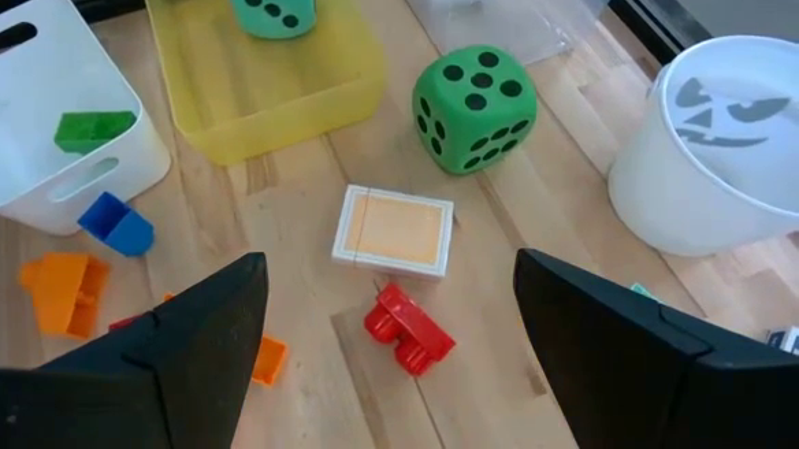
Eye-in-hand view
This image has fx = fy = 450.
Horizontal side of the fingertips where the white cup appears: right
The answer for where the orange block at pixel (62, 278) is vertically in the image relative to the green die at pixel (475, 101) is down.
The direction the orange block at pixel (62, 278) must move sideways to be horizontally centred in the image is right.
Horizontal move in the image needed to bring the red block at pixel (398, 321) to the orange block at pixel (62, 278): left.
